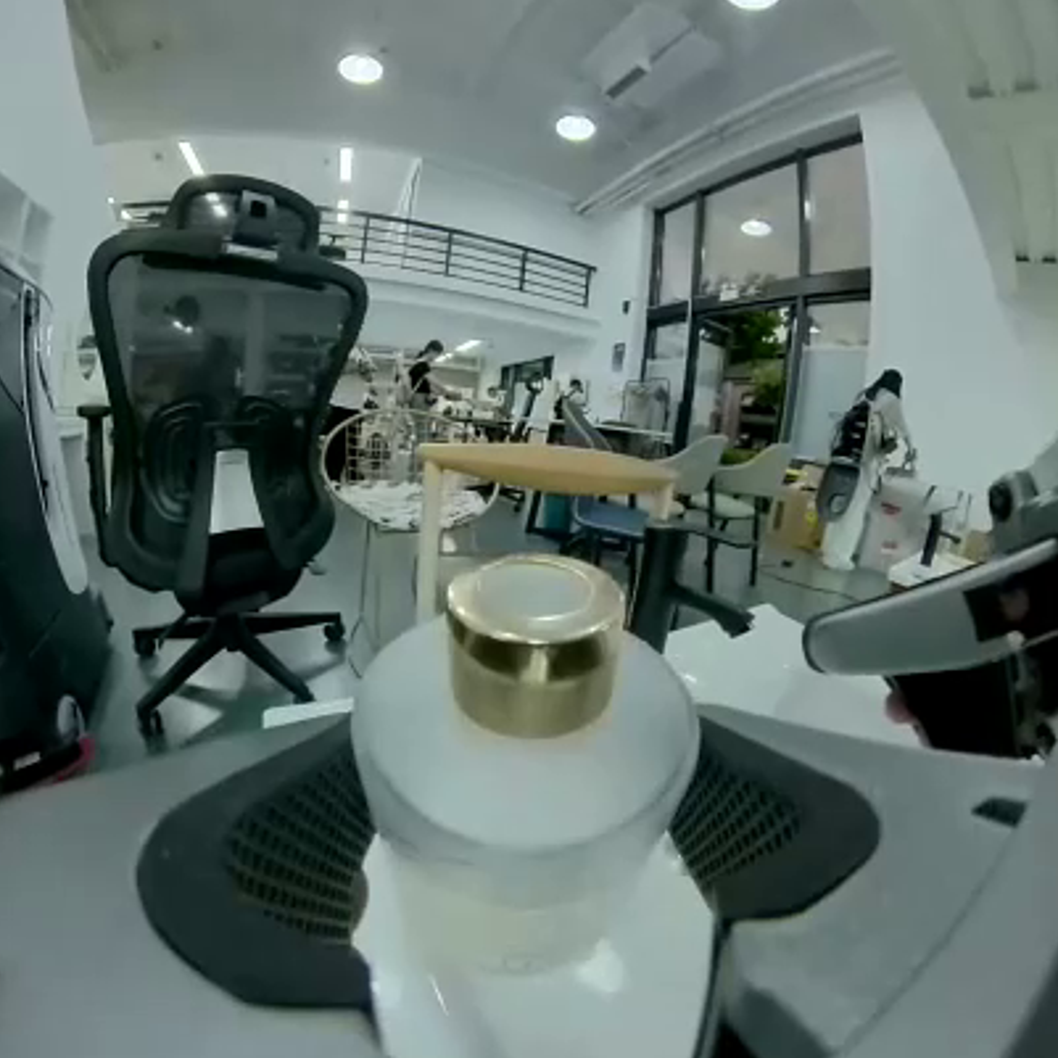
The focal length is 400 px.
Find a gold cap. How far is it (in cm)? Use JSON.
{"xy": [536, 623], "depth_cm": 5.4}
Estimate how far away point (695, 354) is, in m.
5.22
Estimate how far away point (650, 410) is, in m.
5.51
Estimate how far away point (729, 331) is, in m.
4.99
